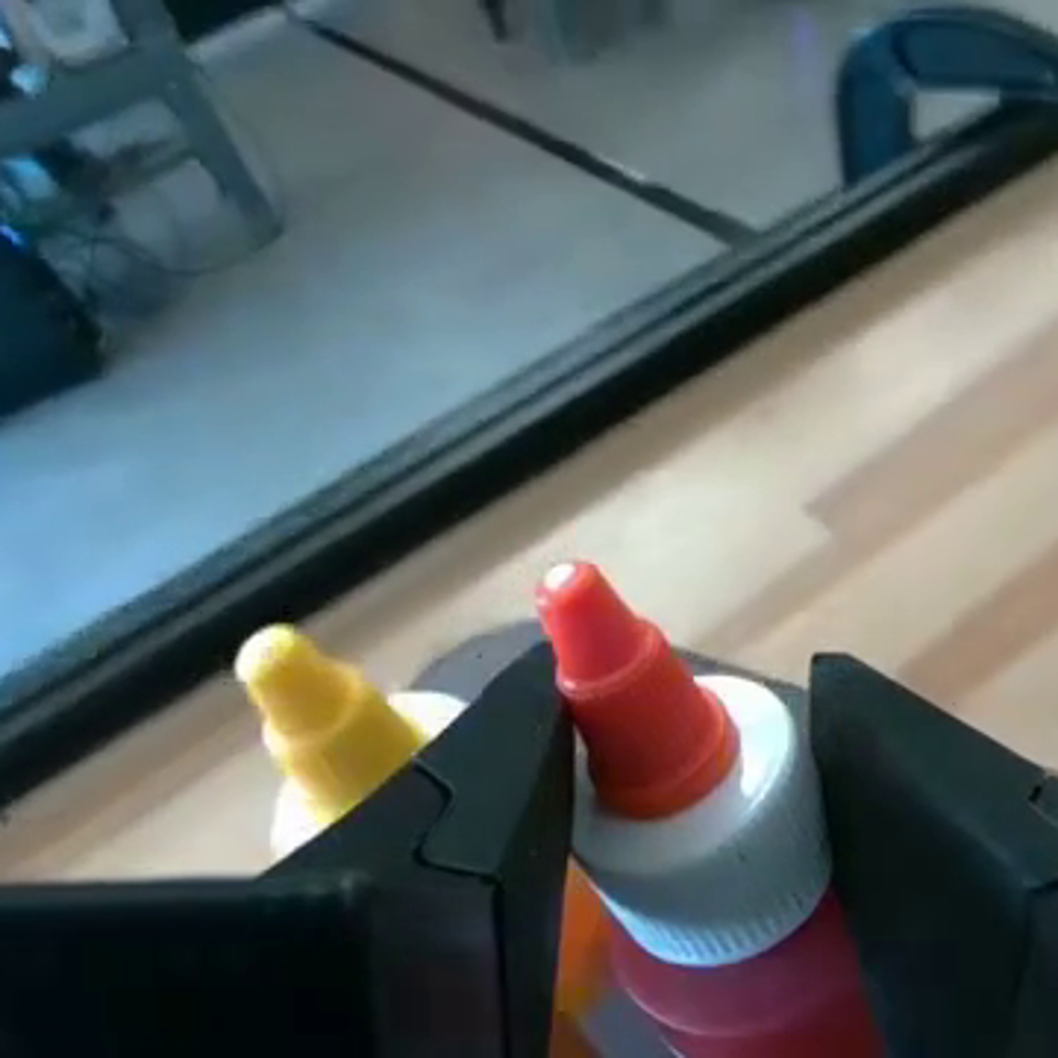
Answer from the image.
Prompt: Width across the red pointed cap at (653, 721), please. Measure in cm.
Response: 1.1 centimeters

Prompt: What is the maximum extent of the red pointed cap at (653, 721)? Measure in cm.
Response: 2.4 centimeters

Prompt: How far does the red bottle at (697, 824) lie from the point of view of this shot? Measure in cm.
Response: 8.9 centimeters

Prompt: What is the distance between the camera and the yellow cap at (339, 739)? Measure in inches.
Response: 3.5 inches

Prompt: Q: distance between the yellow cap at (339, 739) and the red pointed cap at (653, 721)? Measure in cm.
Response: 3.0 centimeters

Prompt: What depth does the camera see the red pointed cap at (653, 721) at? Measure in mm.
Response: 89 millimeters

